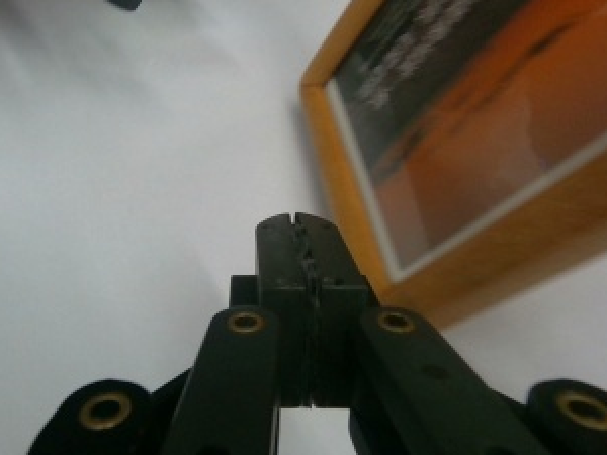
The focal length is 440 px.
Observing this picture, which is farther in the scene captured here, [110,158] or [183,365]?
[110,158]

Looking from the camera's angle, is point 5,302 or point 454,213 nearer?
point 454,213

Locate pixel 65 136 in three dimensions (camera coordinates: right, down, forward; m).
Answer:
(-0.106, -0.041, 0.186)

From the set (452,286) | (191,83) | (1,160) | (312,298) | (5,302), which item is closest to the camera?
(312,298)

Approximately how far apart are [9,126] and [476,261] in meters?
0.198

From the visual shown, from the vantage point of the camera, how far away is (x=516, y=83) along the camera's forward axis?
115mm

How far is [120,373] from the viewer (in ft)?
0.456

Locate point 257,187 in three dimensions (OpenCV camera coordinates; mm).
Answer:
(-19, -17, 182)

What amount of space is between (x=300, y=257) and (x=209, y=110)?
138mm

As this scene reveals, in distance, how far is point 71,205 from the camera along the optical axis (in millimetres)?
169

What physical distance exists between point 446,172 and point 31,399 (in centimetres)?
14.5

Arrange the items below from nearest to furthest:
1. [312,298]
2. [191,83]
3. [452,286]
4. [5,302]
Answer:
1. [312,298]
2. [452,286]
3. [5,302]
4. [191,83]

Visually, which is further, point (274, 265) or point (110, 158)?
point (110, 158)

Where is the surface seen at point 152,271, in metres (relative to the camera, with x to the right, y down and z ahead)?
(-0.056, 0.017, 0.158)

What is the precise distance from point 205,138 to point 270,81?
47 mm

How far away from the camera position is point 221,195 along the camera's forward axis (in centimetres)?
17.8

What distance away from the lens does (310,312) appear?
2.99 inches

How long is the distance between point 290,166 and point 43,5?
0.176m

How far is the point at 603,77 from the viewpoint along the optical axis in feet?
0.320

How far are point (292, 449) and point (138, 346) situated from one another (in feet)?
0.196

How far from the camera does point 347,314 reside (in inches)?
2.98

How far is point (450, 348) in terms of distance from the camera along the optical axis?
6.7cm

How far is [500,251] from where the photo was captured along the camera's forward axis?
0.112 m
